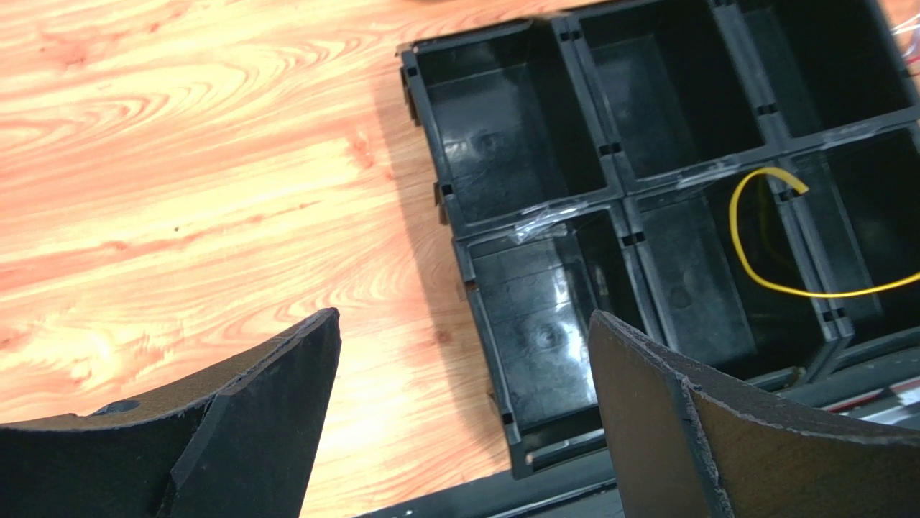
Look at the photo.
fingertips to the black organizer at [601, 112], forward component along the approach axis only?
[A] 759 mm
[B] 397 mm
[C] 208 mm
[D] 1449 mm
[C] 208 mm

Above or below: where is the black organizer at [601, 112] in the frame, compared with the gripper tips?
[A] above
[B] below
[A] above

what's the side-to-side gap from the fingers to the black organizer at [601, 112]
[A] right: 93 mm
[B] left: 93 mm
[A] right: 93 mm

